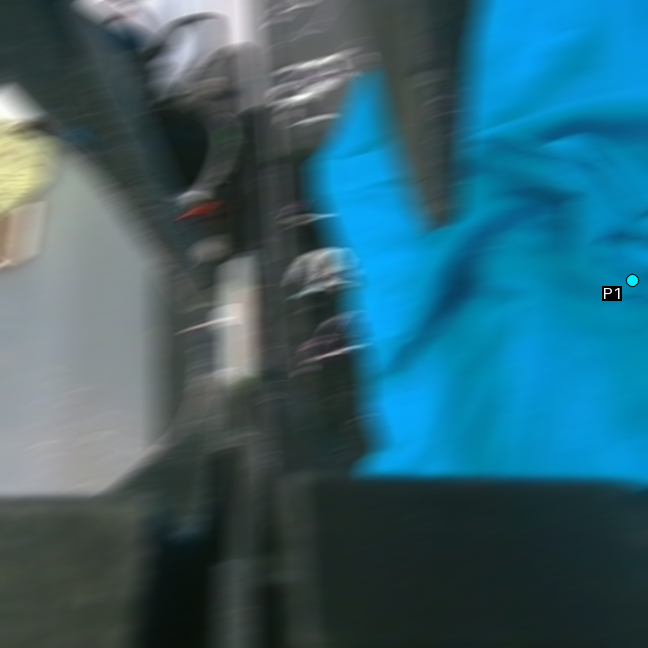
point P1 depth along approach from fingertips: 5.3 cm.
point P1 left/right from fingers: Right by 13.1 cm.
